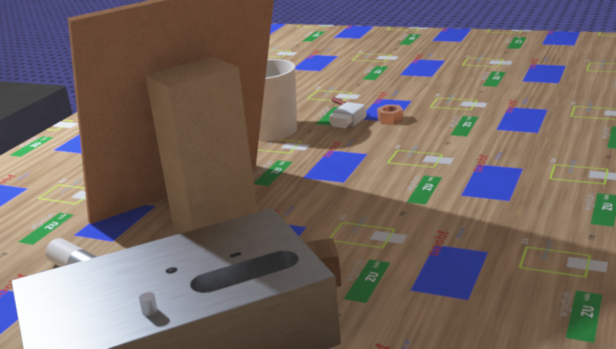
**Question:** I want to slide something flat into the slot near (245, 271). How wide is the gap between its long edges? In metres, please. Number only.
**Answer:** 0.024

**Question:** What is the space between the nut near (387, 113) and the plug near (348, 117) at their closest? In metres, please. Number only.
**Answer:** 0.015

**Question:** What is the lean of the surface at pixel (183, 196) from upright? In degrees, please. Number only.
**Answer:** 1

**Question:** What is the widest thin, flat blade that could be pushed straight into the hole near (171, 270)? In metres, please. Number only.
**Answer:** 0.008

